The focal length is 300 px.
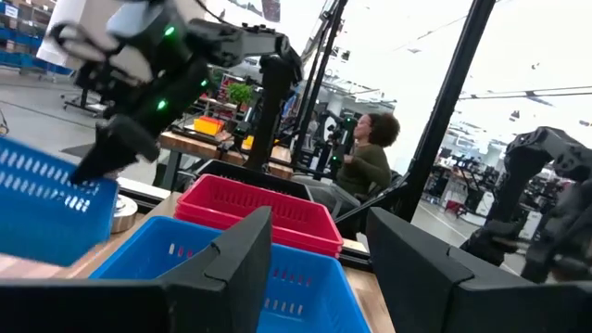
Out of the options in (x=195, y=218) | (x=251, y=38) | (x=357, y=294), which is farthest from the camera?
(x=357, y=294)

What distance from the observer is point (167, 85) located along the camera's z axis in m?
0.350

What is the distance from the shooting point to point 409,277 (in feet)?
0.238

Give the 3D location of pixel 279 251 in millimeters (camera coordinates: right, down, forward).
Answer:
(-14, 74, 259)

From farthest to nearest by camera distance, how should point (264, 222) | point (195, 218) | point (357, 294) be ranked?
point (357, 294) > point (195, 218) > point (264, 222)

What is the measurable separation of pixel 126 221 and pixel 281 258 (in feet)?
1.531

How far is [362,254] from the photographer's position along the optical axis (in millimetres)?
792

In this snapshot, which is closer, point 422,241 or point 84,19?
point 422,241

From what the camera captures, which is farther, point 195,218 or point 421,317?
point 195,218

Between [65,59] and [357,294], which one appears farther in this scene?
[357,294]

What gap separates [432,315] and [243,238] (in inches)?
1.83

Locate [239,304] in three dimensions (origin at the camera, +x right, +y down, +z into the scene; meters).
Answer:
(-0.012, 0.029, 0.062)

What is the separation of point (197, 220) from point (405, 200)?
570 millimetres

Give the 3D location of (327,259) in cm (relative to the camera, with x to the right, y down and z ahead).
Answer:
(2.8, 8.3, 26.6)

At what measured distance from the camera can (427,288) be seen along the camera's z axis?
65 millimetres

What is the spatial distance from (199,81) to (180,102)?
0.034 meters

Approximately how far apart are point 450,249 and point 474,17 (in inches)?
28.78

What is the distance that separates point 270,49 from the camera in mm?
439

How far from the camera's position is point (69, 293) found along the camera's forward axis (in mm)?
33

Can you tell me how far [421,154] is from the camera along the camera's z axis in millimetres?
693

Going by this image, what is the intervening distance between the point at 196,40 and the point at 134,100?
0.332ft

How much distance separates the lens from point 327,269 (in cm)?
26.9

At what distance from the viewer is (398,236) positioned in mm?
77
